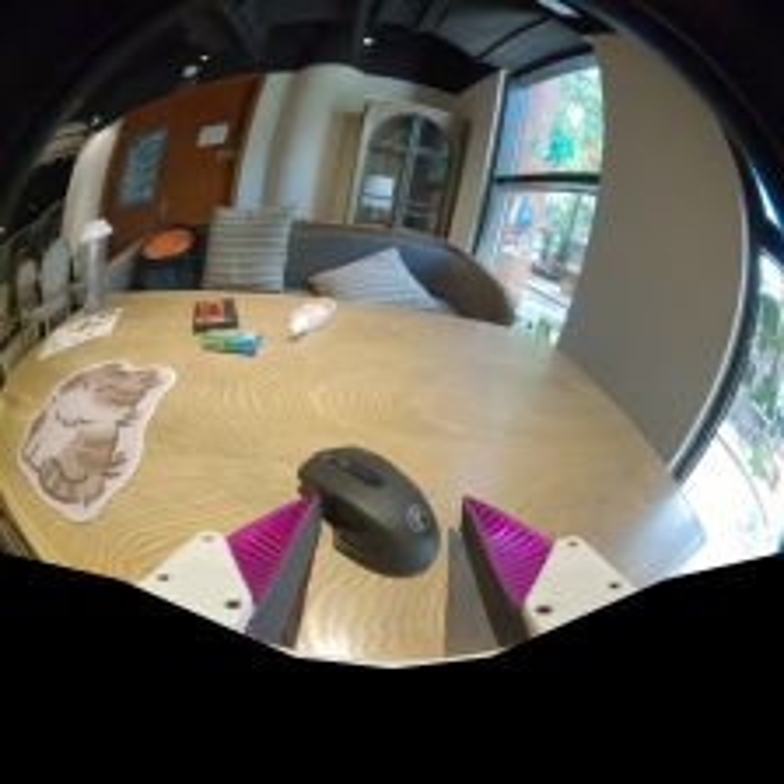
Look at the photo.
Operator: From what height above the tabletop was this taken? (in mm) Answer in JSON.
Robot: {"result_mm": 192}
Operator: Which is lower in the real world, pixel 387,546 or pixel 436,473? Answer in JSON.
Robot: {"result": "pixel 436,473"}
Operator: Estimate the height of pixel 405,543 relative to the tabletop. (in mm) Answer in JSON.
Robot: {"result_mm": 32}
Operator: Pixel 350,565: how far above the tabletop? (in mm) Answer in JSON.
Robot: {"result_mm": 0}
